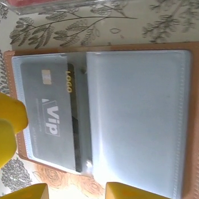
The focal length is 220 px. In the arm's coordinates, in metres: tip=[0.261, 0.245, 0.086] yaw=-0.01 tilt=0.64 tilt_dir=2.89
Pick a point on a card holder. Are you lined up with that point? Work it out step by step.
Card holder: at (141, 120)
Going straight down, the gripper lands at: (133, 140)
Gap right in the image ≈ 0.005 m
Gap up in the image ≈ 0.015 m
Image right, in the arm's axes = (cos(yaw), sin(yaw)) = (cos(-0.01), sin(-0.01)) = (1.000, -0.010)
Image up, in the arm's axes = (-sin(yaw), cos(yaw)) = (0.010, 1.000)
Move = gap right × image right + gap up × image up = 0.005 × (1.000, -0.010) + 0.015 × (0.010, 1.000) = (0.005, 0.015) m
Goal = tip + move = (0.261, 0.245) + (0.005, 0.015) = (0.266, 0.260) m
Distance to move = √(0.005² + 0.015²) = 0.016 m
Lined up (within 0.02 m)? 0.016 < 0.02, so yes
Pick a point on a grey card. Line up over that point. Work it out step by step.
Grey card: at (47, 117)
Going straight down, the gripper lands at: (133, 140)
Gap right in the image ≈ -0.070 m
Gap up in the image ≈ 0.003 m
Image right, in the arm's axes = (cos(yaw), sin(yaw)) = (cos(-0.01), sin(-0.01)) = (1.000, -0.010)
Image up, in the arm's axes = (-sin(yaw), cos(yaw)) = (0.010, 1.000)
Move = gap right × image right + gap up × image up = -0.070 × (1.000, -0.010) + 0.003 × (0.010, 1.000) = (-0.070, 0.004) m
Goal = tip + move = (0.261, 0.245) + (-0.070, 0.004) = (0.191, 0.249) m
Distance to move = √((-0.070)² + 0.004²) = 0.070 m
Lined up to begin with (within 0.02 m)? 0.070 ≥ 0.02, so no
